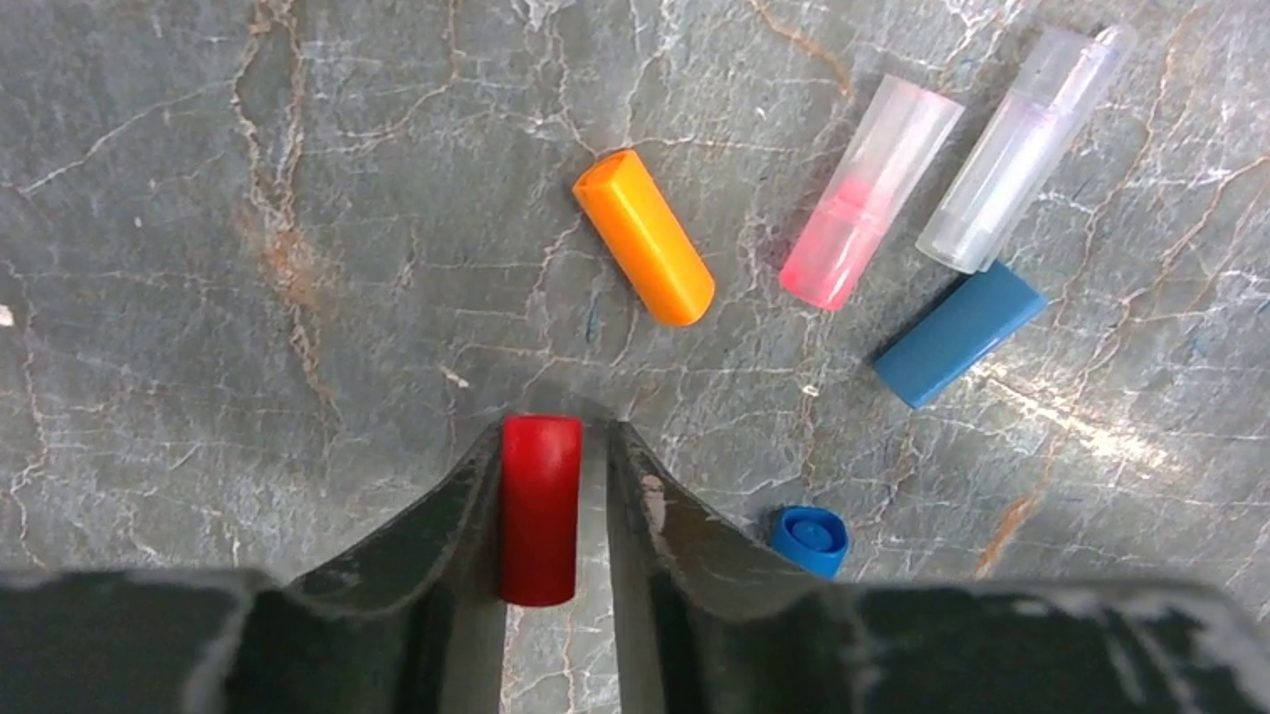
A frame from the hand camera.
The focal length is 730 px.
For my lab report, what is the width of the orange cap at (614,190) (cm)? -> 1.2 centimetres
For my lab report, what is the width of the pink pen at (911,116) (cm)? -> 1.2 centimetres
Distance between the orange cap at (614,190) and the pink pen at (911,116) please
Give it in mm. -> 49 millimetres
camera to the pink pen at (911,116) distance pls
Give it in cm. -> 11.6 centimetres
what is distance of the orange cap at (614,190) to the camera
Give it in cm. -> 11.9 centimetres
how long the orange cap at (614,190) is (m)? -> 0.031 metres
